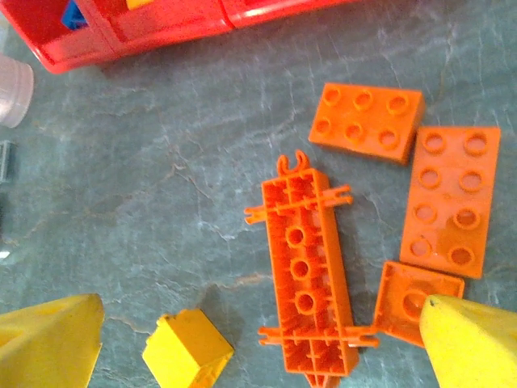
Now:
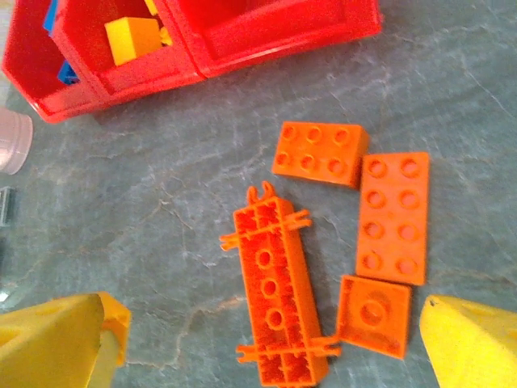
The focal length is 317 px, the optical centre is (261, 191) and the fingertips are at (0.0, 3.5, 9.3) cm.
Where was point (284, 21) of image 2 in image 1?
out of view
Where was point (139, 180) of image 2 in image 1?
[151, 141]
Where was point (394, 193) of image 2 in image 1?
[453, 173]
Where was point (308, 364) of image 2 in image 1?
[342, 354]
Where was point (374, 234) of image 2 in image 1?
[425, 217]
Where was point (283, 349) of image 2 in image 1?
[312, 336]
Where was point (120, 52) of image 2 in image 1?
out of view
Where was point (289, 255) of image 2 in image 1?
[325, 234]
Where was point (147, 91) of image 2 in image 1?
[164, 41]
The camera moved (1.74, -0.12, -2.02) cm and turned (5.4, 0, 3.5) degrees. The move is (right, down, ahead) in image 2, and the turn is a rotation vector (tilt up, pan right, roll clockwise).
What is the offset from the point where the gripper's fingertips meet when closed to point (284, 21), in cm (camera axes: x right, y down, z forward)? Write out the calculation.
Match in image 1: out of view, so can't triangulate
Depth ≈ 17.5 cm
Right of the camera = (x − centre x) × depth ÷ focal length = (284 − 261) × 17.5 ÷ 317 = 1.3 cm
Down from the camera = (y − centre y) × depth ÷ focal length = (21 − 191) × 17.5 ÷ 317 = -9.4 cm
Offset = (right, down, depth) − fingertips = (1.3, -9.4, 17.5) − (0.0, 3.5, 9.3) = (1.3, -12.9, 8.2) cm
Is that point where the fingertips would close? no
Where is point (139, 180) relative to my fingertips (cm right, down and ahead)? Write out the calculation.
Match in image 1: (151, 141)
Lens distortion: small
With the camera's turn undone = (151, 141) rotated by (-5.4, 0, -3.5) degrees = (150, 178)
Disparity in x = 150 − 139 = 11 px
Pixels from centre = 150 − 261 = -111 px
Depth = (focal length × move right − pixels from centre × move ahead) ÷ disparity = (317 × 1.74 − (-111) × (-2.02)) ÷ 11 = (551.58 − 224.22) ÷ 11 = 327.36 ÷ 11 = 29.8 cm
Right of the camera = (x − centre x) × depth ÷ focal length = (139 − 261) × 29.8 ÷ 317 = -11.5 cm
Down from the camera = (y − centre y) × depth ÷ focal length = (180 − 191) × 29.8 ÷ 317 = -1.0 cm
Offset = (right, down, depth) − fingertips = (-11.5, -1.0, 29.8) − (0.0, 3.5, 9.3) = (-11.5, -4.5, 20.5) cm
Is that point where the fingertips would close? no
